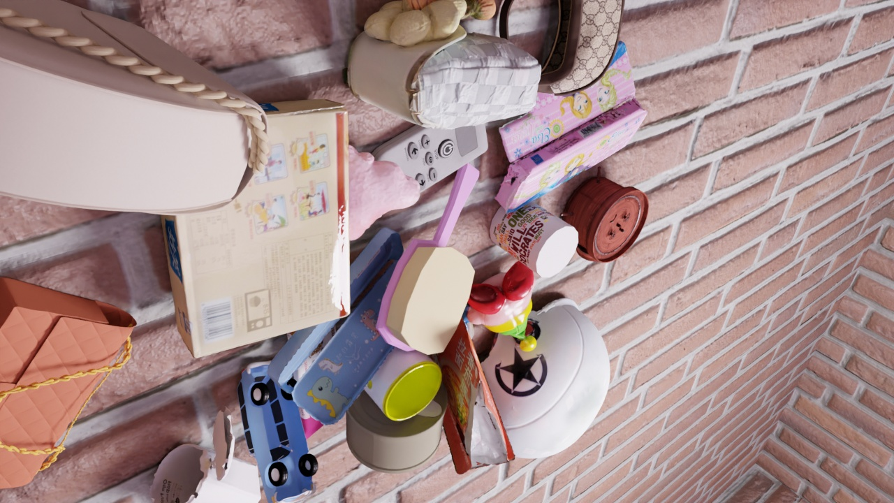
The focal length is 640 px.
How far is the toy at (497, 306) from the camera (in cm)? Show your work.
Endpoints: (520, 262), (520, 349)
Actual size: about 12.1 cm
Apparent size = 349 - 262 = 87 px
Distance from the camera = focal length * actual size / apparent size = 640 * 12.1 / 87 = 89.0 cm
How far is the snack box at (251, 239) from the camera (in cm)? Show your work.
Endpoints: (261, 104), (261, 341)
Actual size: about 20.9 cm
Apparent size = 341 - 104 = 237 px
Distance from the camera = focal length * actual size / apparent size = 640 * 20.9 / 237 = 56.4 cm
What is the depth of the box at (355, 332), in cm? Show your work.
Endpoints: (402, 245), (282, 390)
Actual size: about 20.8 cm
Apparent size = sqrt((402 - 282)^2 + (390 - 245)^2) = 188 px
Distance from the camera = focal length * actual size / apparent size = 640 * 20.8 / 188 = 70.8 cm
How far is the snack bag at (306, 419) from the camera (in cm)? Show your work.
Endpoints: (295, 332), (306, 438)
Actual size: about 12.6 cm
Apparent size = sqrt((306 - 295)^2 + (438 - 332)^2) = 107 px
Distance from the camera = focal length * actual size / apparent size = 640 * 12.6 / 107 = 75.4 cm
